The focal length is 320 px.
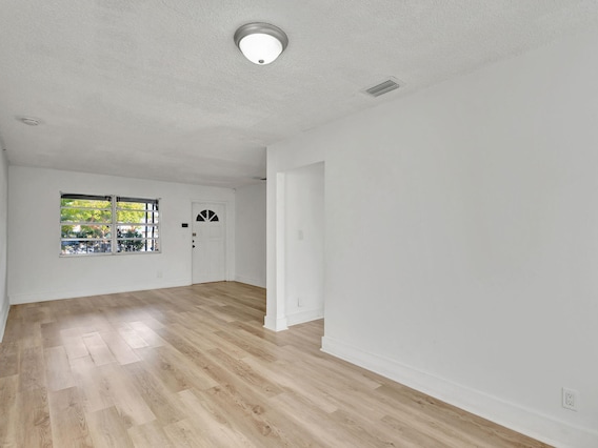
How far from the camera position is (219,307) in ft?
17.4

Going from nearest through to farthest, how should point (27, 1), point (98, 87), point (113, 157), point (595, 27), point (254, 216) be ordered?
1. point (27, 1)
2. point (595, 27)
3. point (98, 87)
4. point (113, 157)
5. point (254, 216)

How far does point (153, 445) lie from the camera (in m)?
1.87

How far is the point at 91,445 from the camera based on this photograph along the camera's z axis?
73.4 inches

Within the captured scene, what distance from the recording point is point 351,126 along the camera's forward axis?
124 inches

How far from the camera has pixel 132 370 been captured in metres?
2.88

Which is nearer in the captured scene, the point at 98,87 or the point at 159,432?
the point at 159,432

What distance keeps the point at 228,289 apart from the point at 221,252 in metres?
1.41

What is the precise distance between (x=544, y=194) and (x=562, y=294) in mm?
610

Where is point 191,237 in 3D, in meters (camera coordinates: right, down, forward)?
(-2.53, 0.31, 7.48)

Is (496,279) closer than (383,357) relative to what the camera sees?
Yes

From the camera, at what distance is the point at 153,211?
6.99 metres

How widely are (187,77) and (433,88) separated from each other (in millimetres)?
1872

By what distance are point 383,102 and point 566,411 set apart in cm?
250

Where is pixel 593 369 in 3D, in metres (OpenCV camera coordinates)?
(1.64, 0.81, 1.82)

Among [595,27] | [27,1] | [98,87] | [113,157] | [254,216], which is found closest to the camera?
[27,1]

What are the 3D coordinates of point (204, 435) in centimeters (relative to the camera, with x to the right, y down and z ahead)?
(-58, 131, 197)

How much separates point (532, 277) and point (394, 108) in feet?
5.45

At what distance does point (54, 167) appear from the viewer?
220 inches

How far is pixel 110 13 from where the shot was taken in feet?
5.33

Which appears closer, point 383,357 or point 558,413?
point 558,413

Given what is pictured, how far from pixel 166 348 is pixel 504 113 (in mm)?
3693

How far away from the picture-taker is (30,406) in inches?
89.6
